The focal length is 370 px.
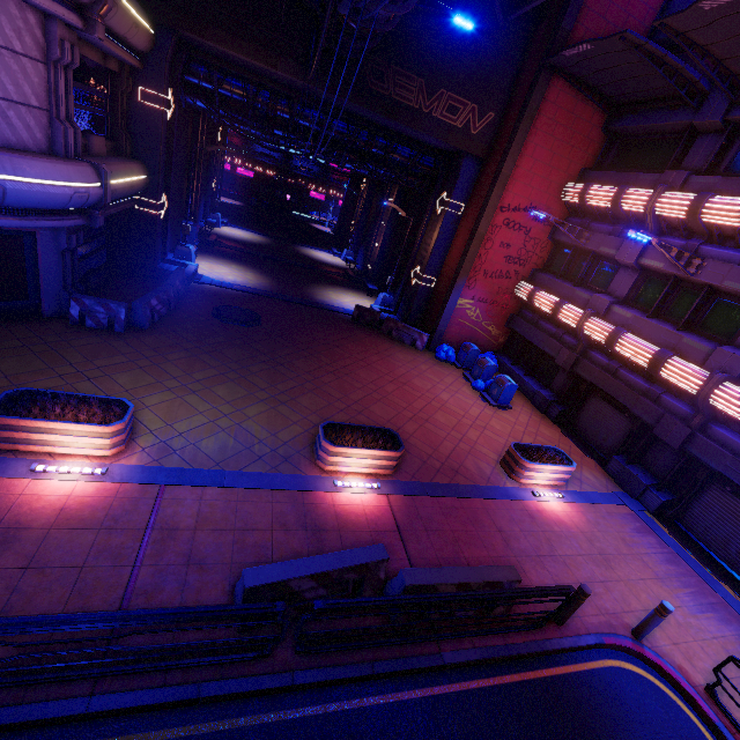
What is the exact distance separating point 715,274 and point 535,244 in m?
7.83

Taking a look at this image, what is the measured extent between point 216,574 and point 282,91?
767 inches

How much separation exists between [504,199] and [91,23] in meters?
15.0

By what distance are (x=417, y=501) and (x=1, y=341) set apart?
11.8 meters

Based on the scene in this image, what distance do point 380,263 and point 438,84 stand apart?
1308 centimetres

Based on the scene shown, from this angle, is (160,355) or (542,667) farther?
(160,355)

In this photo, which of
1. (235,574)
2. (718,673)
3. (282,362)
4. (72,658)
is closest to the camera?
(72,658)

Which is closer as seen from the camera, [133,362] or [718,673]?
[718,673]

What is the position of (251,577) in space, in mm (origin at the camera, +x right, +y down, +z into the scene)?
(-1772, 3103, 5531)

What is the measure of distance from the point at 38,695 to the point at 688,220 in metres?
18.5

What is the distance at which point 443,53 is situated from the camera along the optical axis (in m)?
15.2

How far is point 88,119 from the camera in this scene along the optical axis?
12078mm

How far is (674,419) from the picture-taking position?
11.8 m

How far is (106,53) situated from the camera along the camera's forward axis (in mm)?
12156

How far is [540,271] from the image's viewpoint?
18.8m

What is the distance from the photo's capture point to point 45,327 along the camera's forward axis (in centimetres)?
1104

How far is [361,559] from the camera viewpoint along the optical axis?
637 cm

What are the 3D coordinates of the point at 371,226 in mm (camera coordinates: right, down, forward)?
(154, -12778, 32844)

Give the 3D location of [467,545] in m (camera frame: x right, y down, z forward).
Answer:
(2.26, 4.05, 8.56)

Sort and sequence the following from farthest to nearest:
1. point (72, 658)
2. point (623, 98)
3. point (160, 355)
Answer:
point (623, 98)
point (160, 355)
point (72, 658)

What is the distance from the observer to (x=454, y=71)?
15.6 meters

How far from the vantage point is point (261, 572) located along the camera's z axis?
5.64m

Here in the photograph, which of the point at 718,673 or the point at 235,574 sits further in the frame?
the point at 718,673
